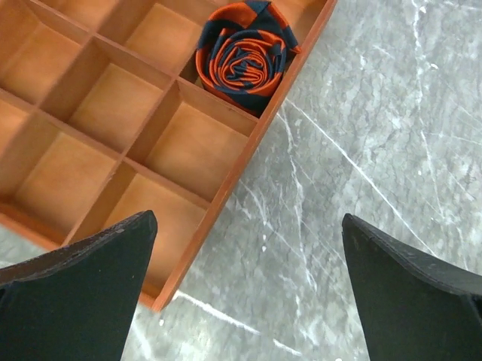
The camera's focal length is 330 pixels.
> Lateral offset direction of the wooden tray at (101, 86) relative to the TCP: left or right?
left
> How far away from the viewer does the wooden tray at (101, 86) sit in inches?
12.6 inches
